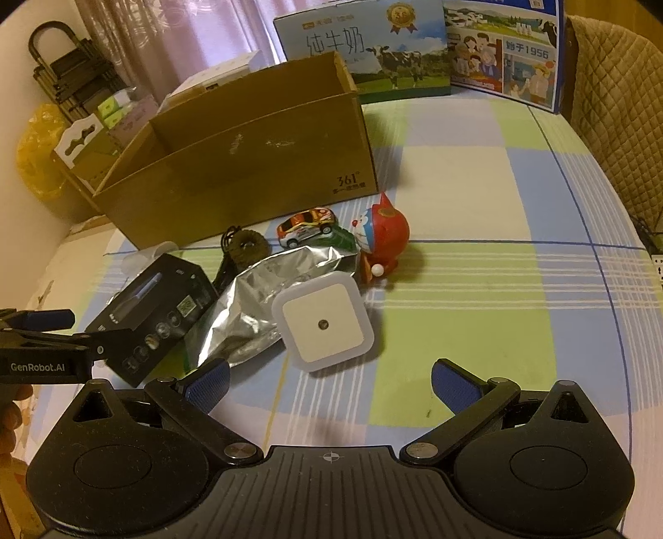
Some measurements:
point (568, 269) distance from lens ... 22.9 cm.
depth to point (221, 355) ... 23.5 cm.
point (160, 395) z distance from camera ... 7.7 cm.
